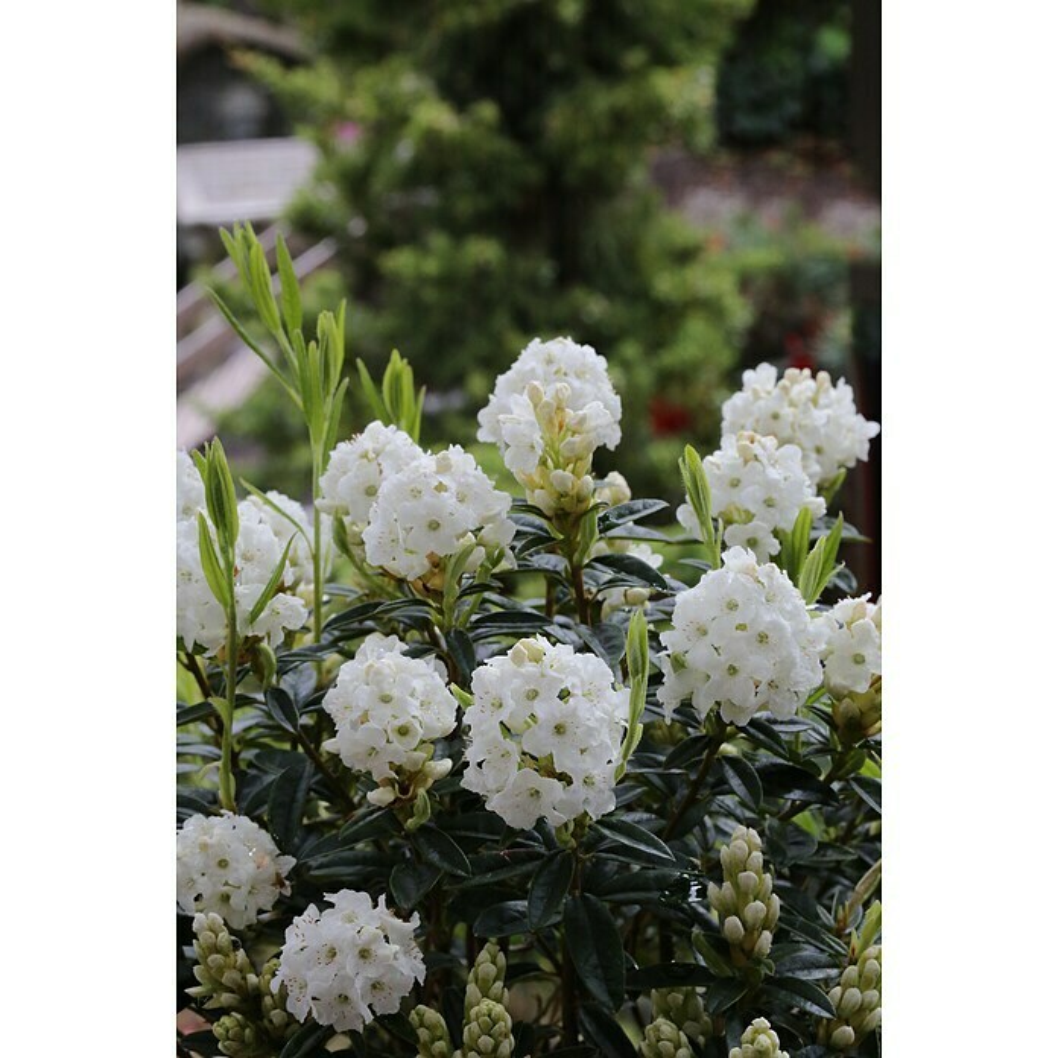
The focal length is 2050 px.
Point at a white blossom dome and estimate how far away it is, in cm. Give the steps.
Pixel: (544, 734)
Edge pixels: (541, 817), (548, 642)
Span in pixels = √((548 − 541)² + (817 − 642)²) = 175 px
True span ≈ 8.3 cm
Distance from the camera = focal length × true span ÷ span in pixels = 2050 × 8.3 ÷ 175 = 97.2 cm
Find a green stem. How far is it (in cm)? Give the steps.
Pixel: (230, 715)
Edge pixels: (227, 809), (233, 578)
Span in pixels = √((233 − 227)² + (809 − 578)²) = 231 px
True span ≈ 12.5 cm
Distance from the camera = focal length × true span ÷ span in pixels = 2050 × 12.5 ÷ 231 = 110.9 cm
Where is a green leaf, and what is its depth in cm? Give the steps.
Pixel: (596, 949)
Edge pixels: (579, 897), (614, 1008)
Span in pixels = √((614 − 579)² + (1008 − 897)²) = 116 px
True span ≈ 5.8 cm
Distance from the camera = focal length × true span ÷ span in pixels = 2050 × 5.8 ÷ 116 = 102.5 cm
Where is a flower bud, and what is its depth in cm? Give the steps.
Pixel: (745, 899)
Edge pixels: (741, 827), (750, 962)
Span in pixels = √((750 − 741)² + (962 − 827)²) = 135 px
True span ≈ 6.8 cm
Distance from the camera = focal length × true span ÷ span in pixels = 2050 × 6.8 ÷ 135 = 103.3 cm
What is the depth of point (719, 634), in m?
1.013
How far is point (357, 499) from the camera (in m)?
1.128
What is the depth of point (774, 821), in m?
1.130
